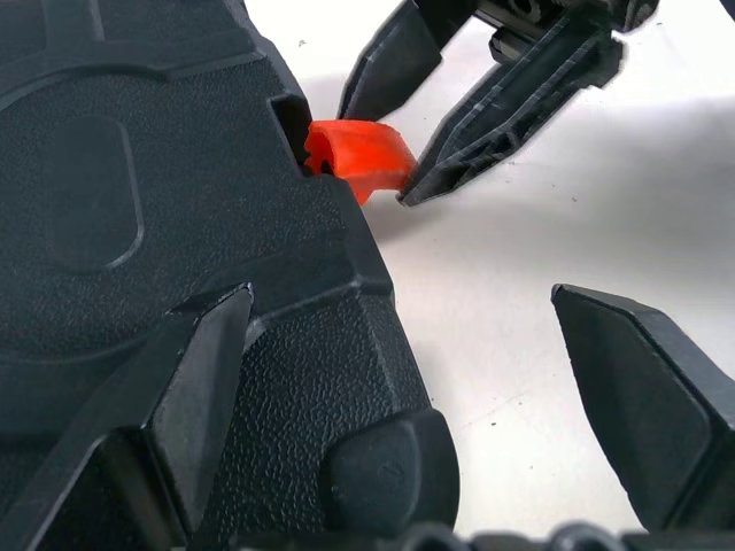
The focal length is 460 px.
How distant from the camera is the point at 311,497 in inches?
3.39

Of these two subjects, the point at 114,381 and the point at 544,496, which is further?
the point at 544,496

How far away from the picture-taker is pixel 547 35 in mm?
130

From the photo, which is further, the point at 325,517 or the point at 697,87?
the point at 697,87

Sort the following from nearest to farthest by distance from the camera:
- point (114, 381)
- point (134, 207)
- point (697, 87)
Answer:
point (114, 381)
point (134, 207)
point (697, 87)

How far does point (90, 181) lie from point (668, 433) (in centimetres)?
14.3

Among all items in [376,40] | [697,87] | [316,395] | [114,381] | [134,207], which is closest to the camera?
[114,381]

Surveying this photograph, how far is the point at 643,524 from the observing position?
7.3 cm

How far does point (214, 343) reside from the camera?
81 mm

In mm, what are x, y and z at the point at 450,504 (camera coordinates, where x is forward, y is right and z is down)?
(91, 17, 46)

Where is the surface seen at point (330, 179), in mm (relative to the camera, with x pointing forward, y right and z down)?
(127, -10, -28)

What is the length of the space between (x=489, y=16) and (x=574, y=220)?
0.282ft

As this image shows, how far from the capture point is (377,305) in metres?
0.110

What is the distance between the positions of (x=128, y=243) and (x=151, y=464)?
0.232 ft

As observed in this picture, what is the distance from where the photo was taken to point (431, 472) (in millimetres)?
88

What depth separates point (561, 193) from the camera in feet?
0.637

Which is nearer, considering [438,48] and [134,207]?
[134,207]

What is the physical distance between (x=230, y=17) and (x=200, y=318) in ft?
0.445

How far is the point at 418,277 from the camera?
0.169 m

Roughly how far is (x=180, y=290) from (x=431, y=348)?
0.276 feet

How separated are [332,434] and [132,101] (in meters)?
0.121

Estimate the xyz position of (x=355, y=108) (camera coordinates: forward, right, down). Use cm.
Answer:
(17.1, -0.4, -6.4)

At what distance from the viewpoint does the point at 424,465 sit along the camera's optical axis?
8.7 centimetres
